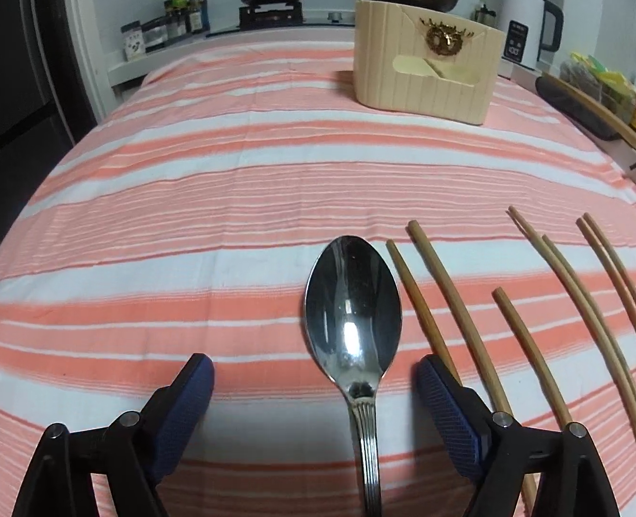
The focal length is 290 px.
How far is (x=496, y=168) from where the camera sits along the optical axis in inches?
8.59

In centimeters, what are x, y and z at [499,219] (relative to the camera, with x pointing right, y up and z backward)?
(12.4, 2.9, -17.3)

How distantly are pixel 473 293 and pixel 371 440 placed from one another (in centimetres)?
8.9

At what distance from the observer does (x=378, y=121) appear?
0.264 m

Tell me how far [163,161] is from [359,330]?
0.218m

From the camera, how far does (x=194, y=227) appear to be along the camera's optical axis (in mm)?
166

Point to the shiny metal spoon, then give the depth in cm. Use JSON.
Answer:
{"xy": [351, 309], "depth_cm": 11.2}

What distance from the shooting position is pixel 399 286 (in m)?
0.139

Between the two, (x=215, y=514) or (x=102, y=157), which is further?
(x=102, y=157)

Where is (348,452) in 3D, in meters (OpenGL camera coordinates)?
(0.011, -0.070, -0.090)

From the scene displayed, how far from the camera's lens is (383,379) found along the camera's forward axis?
0.109 meters

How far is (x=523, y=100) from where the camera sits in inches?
16.10

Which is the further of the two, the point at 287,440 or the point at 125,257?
the point at 125,257

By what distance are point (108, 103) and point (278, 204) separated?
71.8 cm

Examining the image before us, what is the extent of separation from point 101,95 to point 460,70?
29.90 inches

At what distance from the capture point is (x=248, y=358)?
11.5 cm

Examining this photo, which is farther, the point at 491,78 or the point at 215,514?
the point at 491,78

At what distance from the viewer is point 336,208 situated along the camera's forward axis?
17.5 cm
